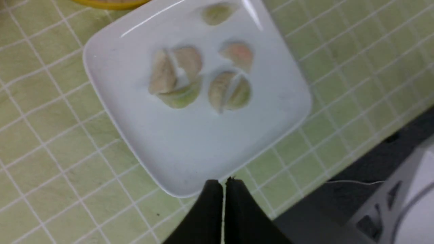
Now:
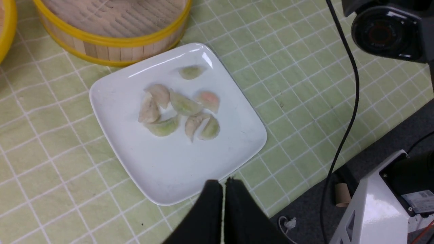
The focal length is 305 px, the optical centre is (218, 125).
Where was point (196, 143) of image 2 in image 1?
[222, 115]
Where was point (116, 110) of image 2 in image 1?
[118, 75]
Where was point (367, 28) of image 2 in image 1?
moved
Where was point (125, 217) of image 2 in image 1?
[138, 208]
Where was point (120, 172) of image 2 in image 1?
[130, 156]
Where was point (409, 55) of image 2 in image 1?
moved
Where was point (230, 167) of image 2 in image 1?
[263, 145]
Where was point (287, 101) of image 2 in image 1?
[341, 49]
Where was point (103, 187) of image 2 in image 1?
[109, 175]
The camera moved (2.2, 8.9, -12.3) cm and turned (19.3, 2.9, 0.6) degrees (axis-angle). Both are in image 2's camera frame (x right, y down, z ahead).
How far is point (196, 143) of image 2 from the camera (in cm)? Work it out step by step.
Same point in image 1: (222, 115)
Lens distortion: small
Without the rotation = (222, 115) rotated by (-19.3, -2.9, -0.6) degrees = (207, 221)
Disparity in y = 221 - 143 = 78 px
Pixels from centre = 221 - 125 = 96 px
Depth = (focal length · move down - pixels from centre · move ahead) / disparity = (305 · 8.9 - 96 · (-12.3)) / 78 = (2714.5 - (-1180.8)) / 78 = 3895.3 / 78 = 49.9 cm
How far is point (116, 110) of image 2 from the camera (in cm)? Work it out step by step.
Same point in image 1: (118, 75)
Lens distortion: small
Without the rotation = (118, 75) rotated by (-19.3, -2.9, -0.6) degrees = (100, 180)
Disparity in y = 180 - 110 = 70 px
Pixels from centre = 180 - 125 = 55 px
Depth = (focal length · move down - pixels from centre · move ahead) / disparity = (305 · 8.9 - 55 · (-12.3)) / 70 = (2714.5 - (-676.5)) / 70 = 3391 / 70 = 48.4 cm
